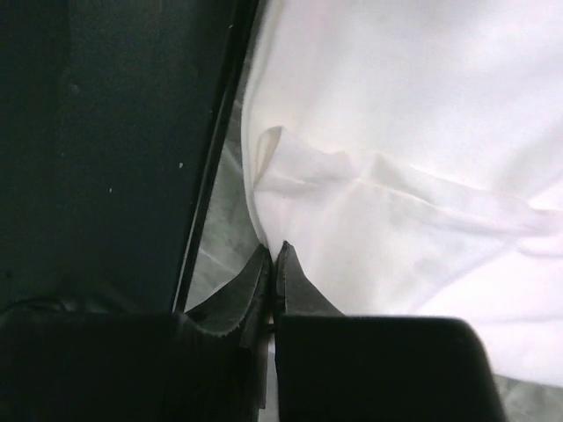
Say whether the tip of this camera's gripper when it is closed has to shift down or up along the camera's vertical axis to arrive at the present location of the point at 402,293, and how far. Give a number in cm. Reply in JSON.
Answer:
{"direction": "down", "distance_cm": 2.6}

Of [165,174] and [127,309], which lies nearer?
[165,174]

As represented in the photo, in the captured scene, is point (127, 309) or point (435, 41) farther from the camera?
point (127, 309)

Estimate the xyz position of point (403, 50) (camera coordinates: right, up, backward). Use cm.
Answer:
(4.9, 6.8, -14.8)

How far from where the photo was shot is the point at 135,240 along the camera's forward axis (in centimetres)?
17.4

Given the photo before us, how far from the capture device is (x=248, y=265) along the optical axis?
11.5cm

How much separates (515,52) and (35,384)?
19.0cm

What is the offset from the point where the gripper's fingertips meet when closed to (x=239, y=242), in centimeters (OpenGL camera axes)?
(-1.9, 0.2, -2.7)

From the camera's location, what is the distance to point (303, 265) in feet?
0.580

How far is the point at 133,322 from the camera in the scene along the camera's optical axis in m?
0.034

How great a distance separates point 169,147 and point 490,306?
0.188 meters

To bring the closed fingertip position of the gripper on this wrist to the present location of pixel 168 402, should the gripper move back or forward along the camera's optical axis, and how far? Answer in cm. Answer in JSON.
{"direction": "back", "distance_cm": 11.7}

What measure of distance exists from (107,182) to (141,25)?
0.072 m

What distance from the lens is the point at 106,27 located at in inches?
5.60

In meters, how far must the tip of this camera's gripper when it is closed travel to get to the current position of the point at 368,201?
0.054

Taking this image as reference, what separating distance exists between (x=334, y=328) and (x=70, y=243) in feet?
0.597

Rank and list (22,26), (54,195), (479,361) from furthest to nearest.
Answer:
(54,195) → (22,26) → (479,361)

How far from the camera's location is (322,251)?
17.7 centimetres

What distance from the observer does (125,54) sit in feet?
0.478

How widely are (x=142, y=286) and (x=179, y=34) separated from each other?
4.91 inches

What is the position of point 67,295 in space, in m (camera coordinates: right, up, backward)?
(-0.119, -0.047, -0.184)

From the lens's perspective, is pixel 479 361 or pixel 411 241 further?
pixel 411 241

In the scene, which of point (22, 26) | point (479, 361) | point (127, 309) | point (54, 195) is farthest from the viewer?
point (127, 309)

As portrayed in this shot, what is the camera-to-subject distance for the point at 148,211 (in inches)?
6.67

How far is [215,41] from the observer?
14.5cm

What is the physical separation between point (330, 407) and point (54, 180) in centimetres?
17.9

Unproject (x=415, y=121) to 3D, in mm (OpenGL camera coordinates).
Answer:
(58, 40, -158)
